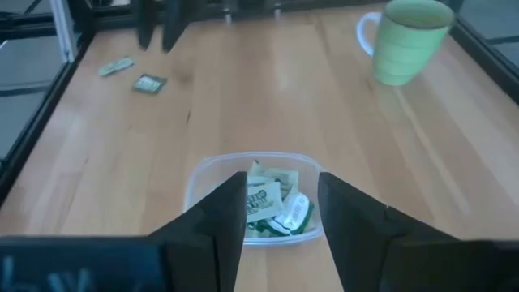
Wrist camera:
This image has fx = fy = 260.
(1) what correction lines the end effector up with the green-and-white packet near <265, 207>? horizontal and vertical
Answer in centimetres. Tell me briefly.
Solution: Roughly 0.4 centimetres to the left and 9.9 centimetres down.
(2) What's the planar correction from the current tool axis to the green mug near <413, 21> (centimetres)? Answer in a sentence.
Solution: To line the gripper up with the green mug near <413, 21> in its own frame, it should move 19.1 centimetres to the right and 8.8 centimetres up.
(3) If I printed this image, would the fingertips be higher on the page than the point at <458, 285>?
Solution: Yes.
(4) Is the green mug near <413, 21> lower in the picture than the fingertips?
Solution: No.
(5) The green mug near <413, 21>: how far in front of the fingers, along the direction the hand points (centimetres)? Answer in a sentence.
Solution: That'd be 28.1 centimetres.
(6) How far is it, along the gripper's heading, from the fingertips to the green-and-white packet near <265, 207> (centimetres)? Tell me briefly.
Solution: 13.6 centimetres.
